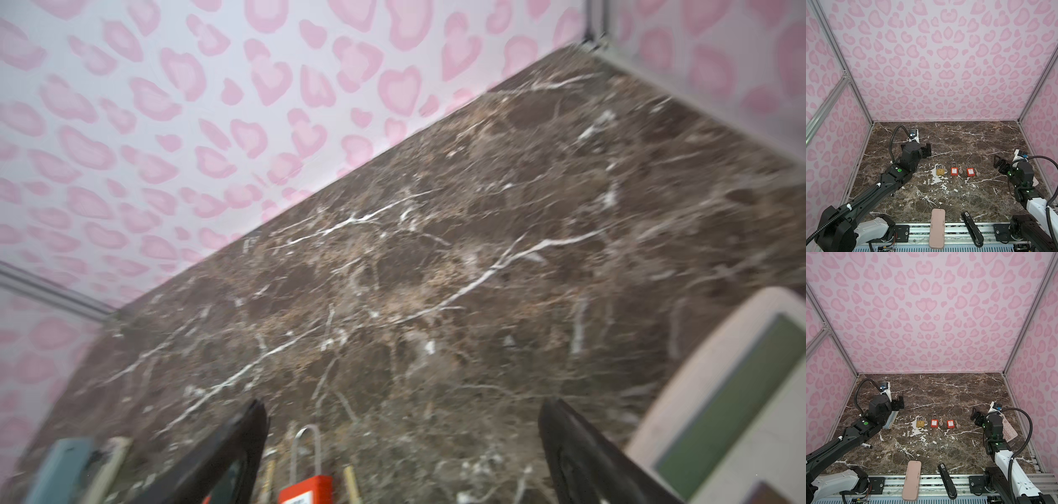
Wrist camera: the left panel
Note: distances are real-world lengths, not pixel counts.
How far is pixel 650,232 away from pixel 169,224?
30.6 inches.
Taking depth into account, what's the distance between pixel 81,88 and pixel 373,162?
17.1 inches.
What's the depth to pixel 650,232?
8.8 inches.
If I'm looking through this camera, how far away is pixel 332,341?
12.4 inches.
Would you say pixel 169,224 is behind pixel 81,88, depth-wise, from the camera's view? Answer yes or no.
Yes.
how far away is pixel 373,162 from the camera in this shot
19.2 inches.
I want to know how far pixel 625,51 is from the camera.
15.9 inches.
